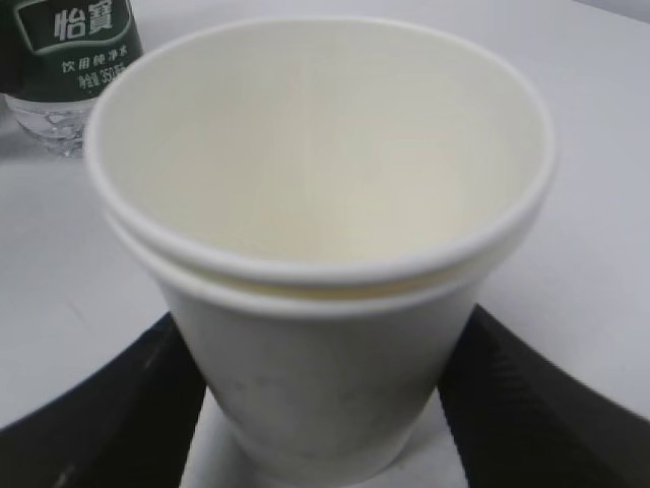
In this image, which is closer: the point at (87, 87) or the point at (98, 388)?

the point at (98, 388)

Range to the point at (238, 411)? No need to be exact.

about 10 centimetres

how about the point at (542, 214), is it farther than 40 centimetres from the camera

nope

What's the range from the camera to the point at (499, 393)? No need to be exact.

about 9 centimetres

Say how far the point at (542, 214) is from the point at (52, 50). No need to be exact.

about 19 centimetres

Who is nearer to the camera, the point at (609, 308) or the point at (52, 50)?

the point at (609, 308)

